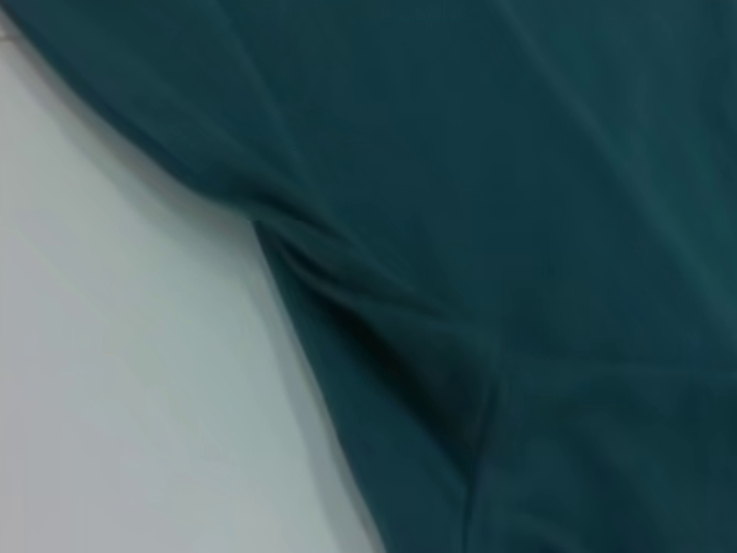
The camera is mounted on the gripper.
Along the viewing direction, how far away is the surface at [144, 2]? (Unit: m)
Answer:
about 0.335 metres
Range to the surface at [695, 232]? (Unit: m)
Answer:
about 0.322 metres
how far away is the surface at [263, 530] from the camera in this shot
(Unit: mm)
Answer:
about 240 millimetres
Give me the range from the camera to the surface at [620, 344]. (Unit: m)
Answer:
about 0.288 metres
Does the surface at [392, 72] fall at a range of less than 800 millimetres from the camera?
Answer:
yes
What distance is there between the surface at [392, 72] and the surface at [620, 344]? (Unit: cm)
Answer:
about 11.0 centimetres
